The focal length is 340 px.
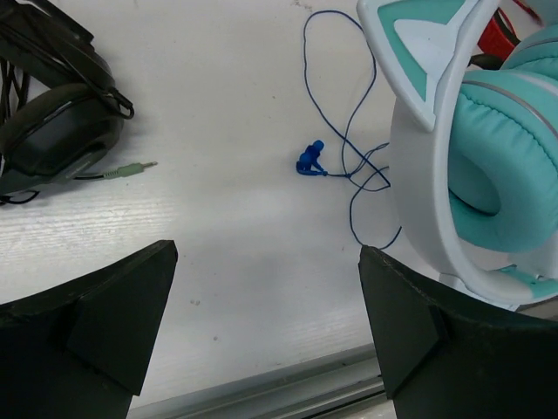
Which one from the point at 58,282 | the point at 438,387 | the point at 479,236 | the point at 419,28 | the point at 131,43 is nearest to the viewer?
the point at 438,387

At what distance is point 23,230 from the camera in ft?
0.938

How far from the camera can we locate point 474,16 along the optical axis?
11.8 cm

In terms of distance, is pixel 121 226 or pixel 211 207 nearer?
pixel 121 226

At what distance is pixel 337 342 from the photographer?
36.8cm

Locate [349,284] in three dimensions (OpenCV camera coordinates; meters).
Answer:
(0.077, 0.078, 0.376)

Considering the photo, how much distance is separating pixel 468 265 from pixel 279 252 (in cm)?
22.3

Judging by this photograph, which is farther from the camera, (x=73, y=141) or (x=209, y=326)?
(x=209, y=326)

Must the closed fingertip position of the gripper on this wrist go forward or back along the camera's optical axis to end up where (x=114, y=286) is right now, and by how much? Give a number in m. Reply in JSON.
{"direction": "back", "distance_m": 0.053}

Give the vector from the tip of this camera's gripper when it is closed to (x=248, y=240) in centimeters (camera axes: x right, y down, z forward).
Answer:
(-2.4, 1.1, 19.5)

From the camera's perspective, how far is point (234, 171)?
1.129ft

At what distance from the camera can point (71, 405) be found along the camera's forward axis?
7.9cm

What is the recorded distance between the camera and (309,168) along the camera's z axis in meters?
0.361

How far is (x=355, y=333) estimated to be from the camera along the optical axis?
1.231 ft

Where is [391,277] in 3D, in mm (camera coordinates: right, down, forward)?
(35, 20, 106)

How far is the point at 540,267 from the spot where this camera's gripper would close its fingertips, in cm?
14.2

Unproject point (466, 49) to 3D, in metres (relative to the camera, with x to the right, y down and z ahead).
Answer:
(0.066, -0.058, 0.120)

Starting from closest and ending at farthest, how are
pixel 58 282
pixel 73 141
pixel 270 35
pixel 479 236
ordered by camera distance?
1. pixel 479 236
2. pixel 73 141
3. pixel 58 282
4. pixel 270 35

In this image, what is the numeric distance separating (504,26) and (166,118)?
0.424 m

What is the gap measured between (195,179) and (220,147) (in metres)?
0.041

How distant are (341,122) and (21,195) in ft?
1.025

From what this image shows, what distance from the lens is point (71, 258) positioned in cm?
29.6

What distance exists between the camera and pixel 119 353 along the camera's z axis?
0.100 metres

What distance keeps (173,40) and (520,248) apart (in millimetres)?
335

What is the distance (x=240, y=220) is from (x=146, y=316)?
0.225 meters

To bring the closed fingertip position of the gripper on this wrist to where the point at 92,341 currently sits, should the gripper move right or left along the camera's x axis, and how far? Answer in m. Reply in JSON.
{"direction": "left", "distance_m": 0.041}

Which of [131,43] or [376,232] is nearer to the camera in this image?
[131,43]
